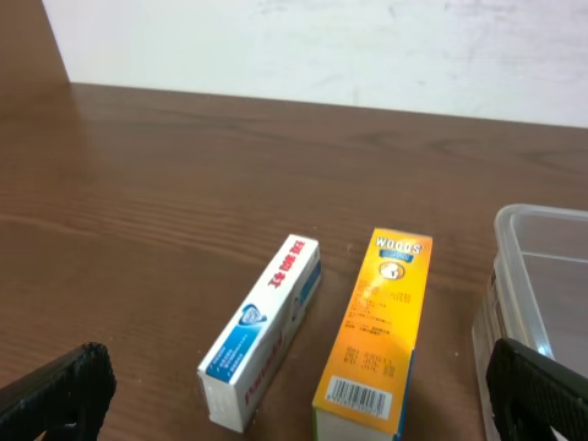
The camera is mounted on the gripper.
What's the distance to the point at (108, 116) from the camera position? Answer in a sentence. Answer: Relative to the camera, the point at (108, 116) sits at a depth of 57.2 centimeters.
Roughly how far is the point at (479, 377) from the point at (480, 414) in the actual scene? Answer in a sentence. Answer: The 3D distance between the point at (479, 377) and the point at (480, 414) comes to 2.4 centimeters.
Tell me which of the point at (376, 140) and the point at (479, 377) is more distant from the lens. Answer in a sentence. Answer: Of the pair the point at (376, 140) and the point at (479, 377), the one farther out is the point at (376, 140).
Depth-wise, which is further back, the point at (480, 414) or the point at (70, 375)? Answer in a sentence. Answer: Comparing how far the point at (480, 414) and the point at (70, 375) are from the camera, the farther is the point at (480, 414).
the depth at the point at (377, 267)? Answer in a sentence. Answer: From the look of it, the point at (377, 267) is 25.6 centimeters from the camera.
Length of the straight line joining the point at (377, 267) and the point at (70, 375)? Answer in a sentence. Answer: In the real scene, the point at (377, 267) and the point at (70, 375) are separated by 20.0 centimeters, point to point.
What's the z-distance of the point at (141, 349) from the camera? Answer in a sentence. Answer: From the viewpoint of this photo, the point at (141, 349) is 27.4 centimeters away.
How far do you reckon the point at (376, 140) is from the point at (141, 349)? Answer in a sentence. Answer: The point at (376, 140) and the point at (141, 349) sit about 37.3 centimeters from each other.
